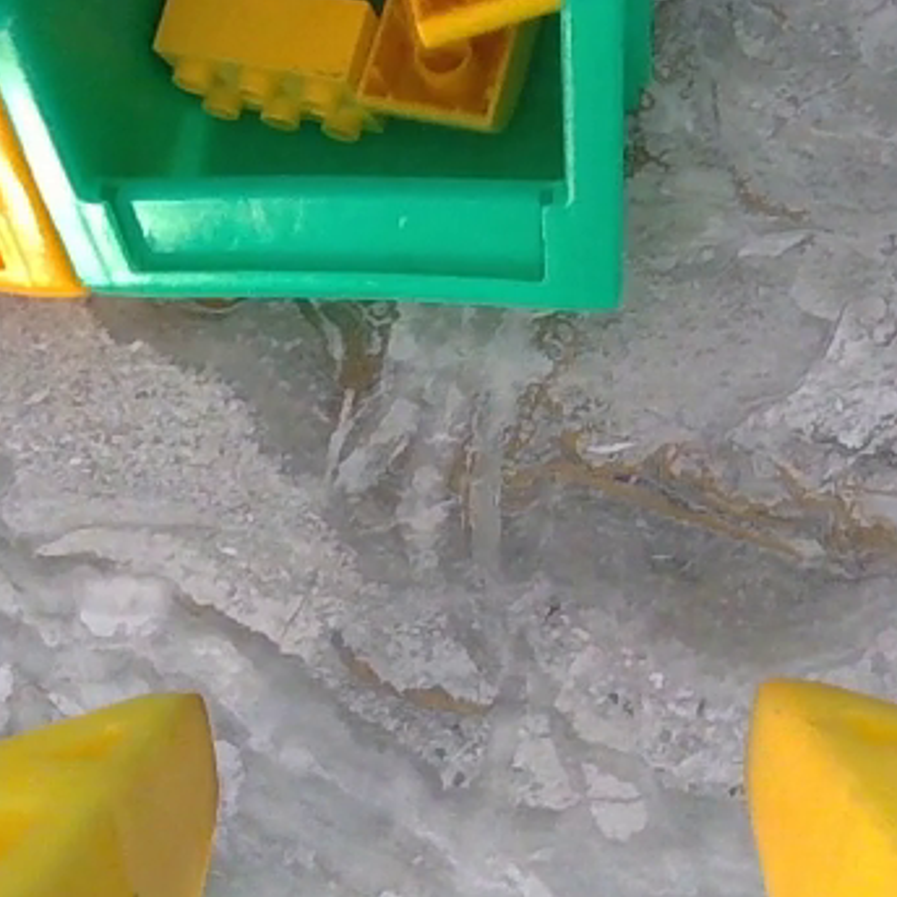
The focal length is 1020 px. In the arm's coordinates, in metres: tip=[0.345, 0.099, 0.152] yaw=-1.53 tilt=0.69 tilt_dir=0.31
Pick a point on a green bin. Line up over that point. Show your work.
Green bin: pixel (340, 233)
Spot straight below the gripper: (617, 644)
Offset right in the image ~ -0.048 m
Offset up in the image ~ 0.083 m
Image right, in the arm's axes = (cos(yaw), sin(yaw)) = (cos(-1.53), sin(-1.53)) = (0.041, -0.999)
Image up, in the arm's axes = (-sin(yaw), cos(yaw)) = (0.999, 0.041)
Move = offset right * image right + offset up * image up = -0.048 * (0.041, -0.999) + 0.083 * (0.999, 0.041) = (0.081, 0.051) m
Goal = tip + move = (0.345, 0.099) + (0.081, 0.051) = (0.426, 0.150) m
Distance to move = sqrt(0.081**2 + 0.051**2) = 0.096 m
Lined up before the move (within 0.02 m)? 0.096 >= 0.02, so no
